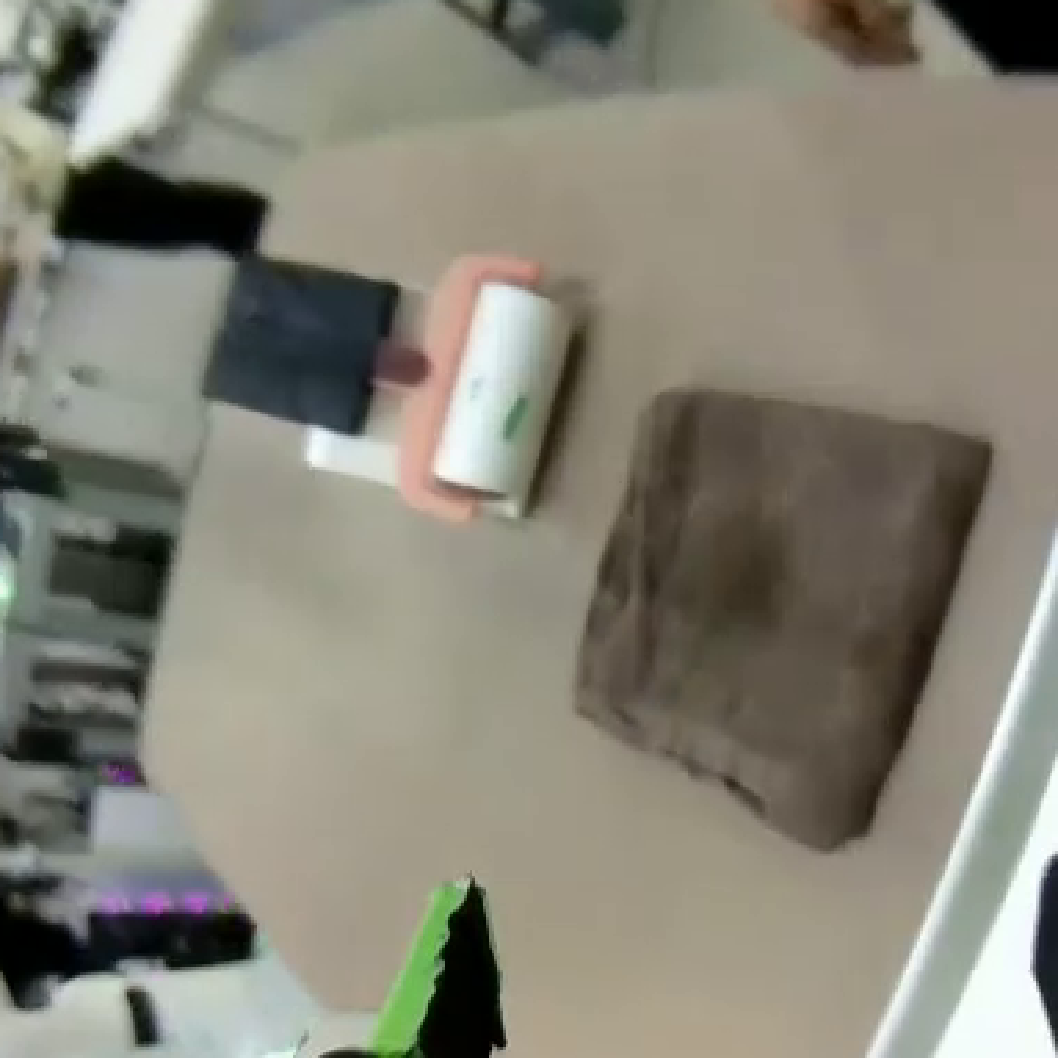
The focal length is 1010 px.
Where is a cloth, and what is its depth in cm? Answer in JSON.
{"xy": [783, 551], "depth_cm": 38.7}
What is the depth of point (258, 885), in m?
0.69
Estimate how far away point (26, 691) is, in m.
1.91
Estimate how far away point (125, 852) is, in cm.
206.6
